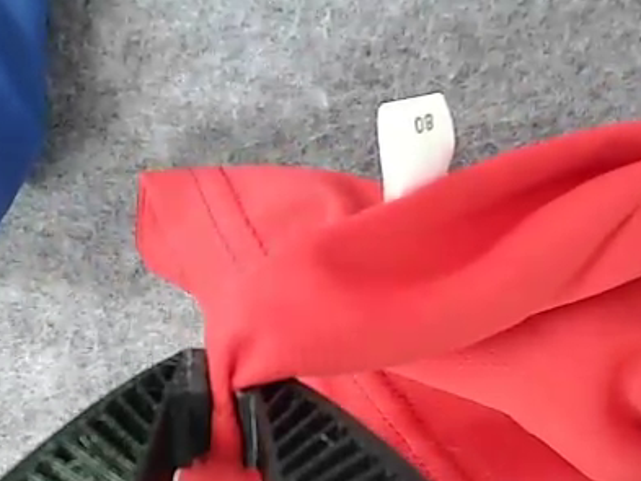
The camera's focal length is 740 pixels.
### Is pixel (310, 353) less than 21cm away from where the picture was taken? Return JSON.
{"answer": true}

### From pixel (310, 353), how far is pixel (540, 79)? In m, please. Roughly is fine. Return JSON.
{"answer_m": 0.09}

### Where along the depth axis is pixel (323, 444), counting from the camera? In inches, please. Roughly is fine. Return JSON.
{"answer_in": 4}

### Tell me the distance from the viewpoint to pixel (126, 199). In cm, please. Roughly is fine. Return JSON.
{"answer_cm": 18}

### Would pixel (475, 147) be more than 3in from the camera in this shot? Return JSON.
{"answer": true}

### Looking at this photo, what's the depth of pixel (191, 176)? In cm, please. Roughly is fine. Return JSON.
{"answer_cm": 18}

